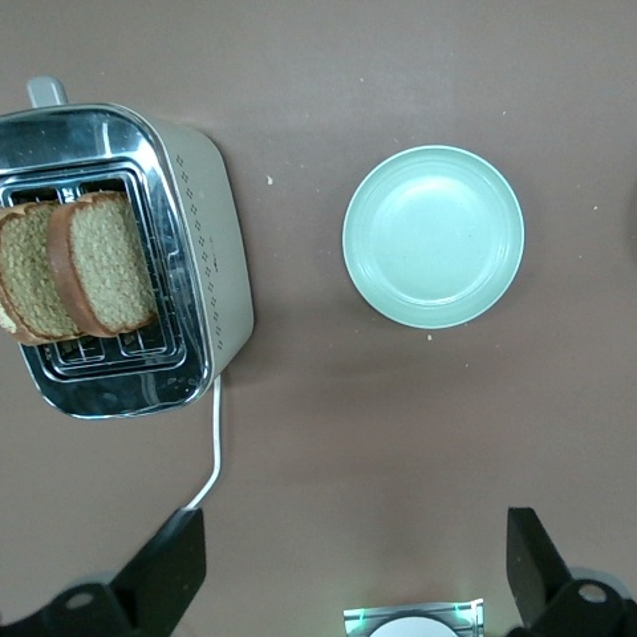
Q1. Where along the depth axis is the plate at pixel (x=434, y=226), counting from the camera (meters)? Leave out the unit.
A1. 0.575

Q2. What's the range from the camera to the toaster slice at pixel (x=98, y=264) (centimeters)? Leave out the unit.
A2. 37.8

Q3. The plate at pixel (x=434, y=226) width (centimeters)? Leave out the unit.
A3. 19.9

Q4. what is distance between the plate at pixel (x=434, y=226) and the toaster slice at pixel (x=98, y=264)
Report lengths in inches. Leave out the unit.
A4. 13.2

